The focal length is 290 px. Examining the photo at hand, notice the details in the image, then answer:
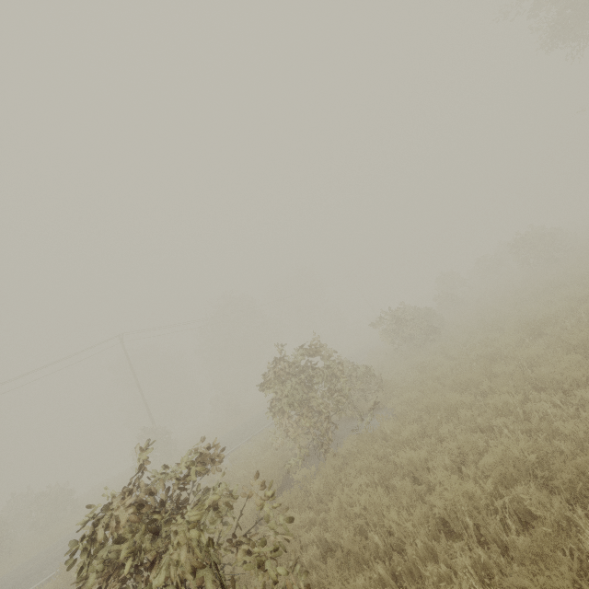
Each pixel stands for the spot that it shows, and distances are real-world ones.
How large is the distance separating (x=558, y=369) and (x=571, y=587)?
5145 millimetres

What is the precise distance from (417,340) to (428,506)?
12.5m

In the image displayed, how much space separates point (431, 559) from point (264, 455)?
812cm

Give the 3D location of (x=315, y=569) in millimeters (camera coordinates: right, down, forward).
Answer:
(349, 4624, 4957)

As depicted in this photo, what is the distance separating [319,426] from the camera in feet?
31.1

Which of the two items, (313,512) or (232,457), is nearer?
(313,512)

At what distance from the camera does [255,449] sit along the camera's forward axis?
12922 mm

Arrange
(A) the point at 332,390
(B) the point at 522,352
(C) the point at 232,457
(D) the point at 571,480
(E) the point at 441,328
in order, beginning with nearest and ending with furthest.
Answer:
(D) the point at 571,480, (B) the point at 522,352, (A) the point at 332,390, (C) the point at 232,457, (E) the point at 441,328

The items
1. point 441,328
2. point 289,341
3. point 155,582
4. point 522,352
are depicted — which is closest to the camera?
point 155,582

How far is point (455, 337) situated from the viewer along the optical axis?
1410 cm

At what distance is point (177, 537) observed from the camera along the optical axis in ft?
9.91

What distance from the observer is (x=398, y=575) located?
3.99 m

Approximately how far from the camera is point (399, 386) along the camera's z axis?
1174 centimetres

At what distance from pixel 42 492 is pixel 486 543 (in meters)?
30.6

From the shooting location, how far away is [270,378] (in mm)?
9703

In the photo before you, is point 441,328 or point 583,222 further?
point 583,222

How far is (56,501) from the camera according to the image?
22.8 meters

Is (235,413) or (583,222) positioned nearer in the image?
(235,413)
